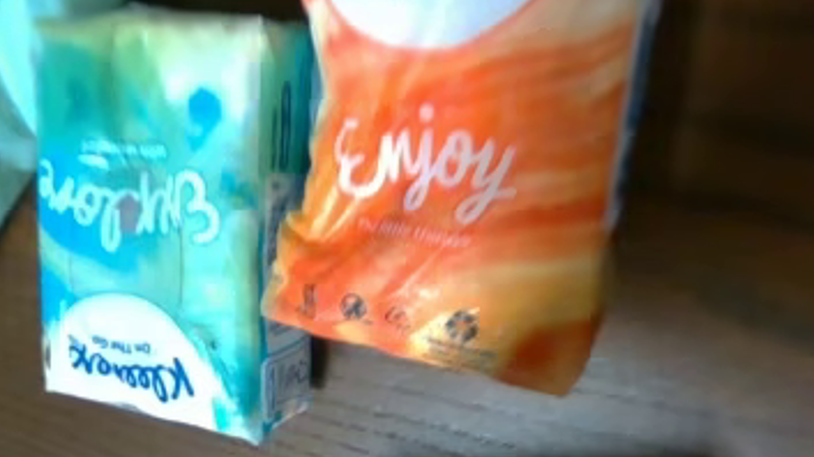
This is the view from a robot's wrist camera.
At full length, the teal tissue pack seen at (171,88) measures close to 0.07 m.
The depth of the bag seen at (478,10) is 0.10 m.
